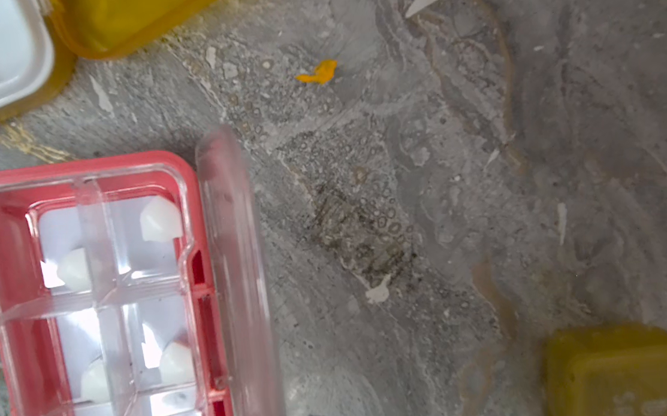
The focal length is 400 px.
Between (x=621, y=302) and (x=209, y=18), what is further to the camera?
(x=621, y=302)

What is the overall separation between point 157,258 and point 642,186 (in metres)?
0.166

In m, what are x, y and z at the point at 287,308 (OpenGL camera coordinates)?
(-0.017, -0.033, -0.140)

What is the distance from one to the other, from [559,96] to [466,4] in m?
0.042

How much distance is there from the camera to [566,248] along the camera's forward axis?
14.7 centimetres

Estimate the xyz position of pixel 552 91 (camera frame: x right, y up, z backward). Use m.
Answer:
(0.071, 0.036, -0.141)

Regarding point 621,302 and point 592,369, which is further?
point 621,302

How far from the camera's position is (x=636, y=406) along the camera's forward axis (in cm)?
12.9

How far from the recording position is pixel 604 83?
142 millimetres

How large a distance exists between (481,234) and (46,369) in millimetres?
154

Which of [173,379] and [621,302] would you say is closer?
[173,379]

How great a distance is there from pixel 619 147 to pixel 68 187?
179 mm

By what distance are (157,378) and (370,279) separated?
0.080 metres

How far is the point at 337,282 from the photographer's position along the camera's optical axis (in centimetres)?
14.1

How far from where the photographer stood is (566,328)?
0.151 meters

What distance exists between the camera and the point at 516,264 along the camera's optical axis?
5.76 inches

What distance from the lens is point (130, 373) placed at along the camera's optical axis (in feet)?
0.428

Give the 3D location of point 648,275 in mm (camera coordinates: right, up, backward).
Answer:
(109, -22, -151)

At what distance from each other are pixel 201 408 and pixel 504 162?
0.129 meters

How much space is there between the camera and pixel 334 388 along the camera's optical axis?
0.145 m

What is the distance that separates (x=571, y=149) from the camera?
5.65 inches
